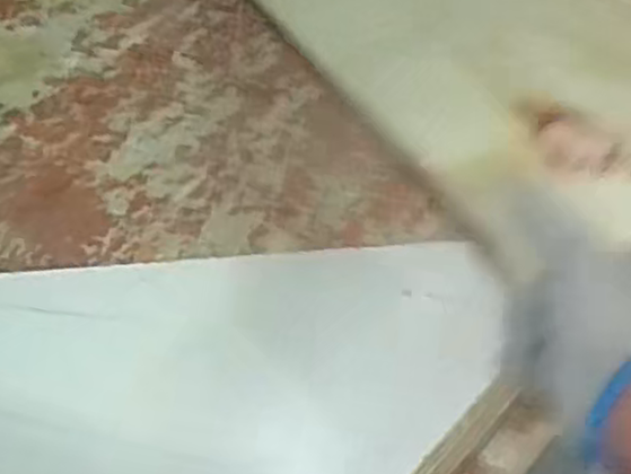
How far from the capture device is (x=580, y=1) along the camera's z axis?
57.4cm

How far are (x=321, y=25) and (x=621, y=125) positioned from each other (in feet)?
0.814

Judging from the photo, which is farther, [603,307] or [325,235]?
[325,235]

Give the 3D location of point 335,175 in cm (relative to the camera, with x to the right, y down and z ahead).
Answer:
(1.8, -5.4, 68.6)

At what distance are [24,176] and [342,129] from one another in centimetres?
29.0

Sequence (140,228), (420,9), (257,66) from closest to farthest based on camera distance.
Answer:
(420,9), (140,228), (257,66)

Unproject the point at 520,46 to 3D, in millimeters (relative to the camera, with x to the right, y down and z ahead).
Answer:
(146, -135, 542)

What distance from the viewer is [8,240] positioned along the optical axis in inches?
27.69

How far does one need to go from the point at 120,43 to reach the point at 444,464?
534 millimetres

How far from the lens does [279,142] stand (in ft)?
2.357

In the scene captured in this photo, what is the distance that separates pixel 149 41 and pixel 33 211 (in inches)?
8.47

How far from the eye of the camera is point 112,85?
786 millimetres

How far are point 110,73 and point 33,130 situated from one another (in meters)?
0.091

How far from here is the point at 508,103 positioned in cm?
49.2

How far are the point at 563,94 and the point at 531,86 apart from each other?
22 mm

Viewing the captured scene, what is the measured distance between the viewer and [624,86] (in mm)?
492

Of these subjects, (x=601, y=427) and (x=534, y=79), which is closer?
(x=601, y=427)

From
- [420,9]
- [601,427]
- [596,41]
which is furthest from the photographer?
[420,9]

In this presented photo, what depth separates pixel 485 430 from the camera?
53.3 cm

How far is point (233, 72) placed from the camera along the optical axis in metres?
0.771

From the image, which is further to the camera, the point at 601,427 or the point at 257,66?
the point at 257,66

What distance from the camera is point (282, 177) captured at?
0.697m

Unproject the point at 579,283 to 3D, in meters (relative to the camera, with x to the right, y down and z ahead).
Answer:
(0.123, 0.022, 0.359)
